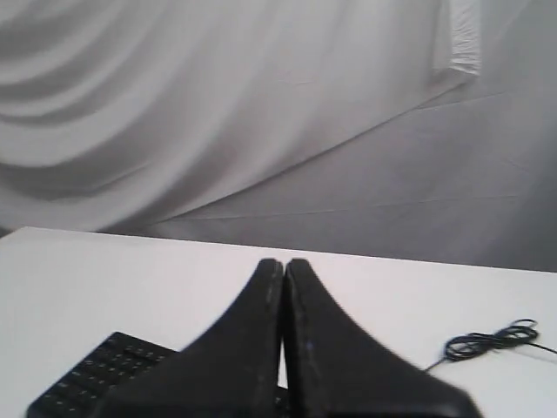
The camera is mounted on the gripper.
Quick one: the surface at (50,166) nearer the lens than the surface at (121,250)?
No.
What is the depth value of the surface at (472,255)? (in inches) Reply in plain English.
The distance between the lens and the surface at (472,255) is 43.1 inches.
Estimate how far from the lens the surface at (156,332) is. (in inches) Reply in plain English.
The distance between the lens and the surface at (156,332) is 24.5 inches.
Range to the surface at (366,353)? (in inches) Reply in plain English.
From where the picture was taken, the surface at (366,353) is about 2.7 inches away.
What's the as-the-crow-flies distance from the surface at (50,166) to the surface at (352,238)? (in inches) Reply in plain English.
Straight-line distance, the surface at (50,166) to the surface at (352,238): 38.9 inches.
Distance of the surface at (352,238) from the lens? (in inches) Reply in plain English.
The distance between the lens and the surface at (352,238) is 47.7 inches.
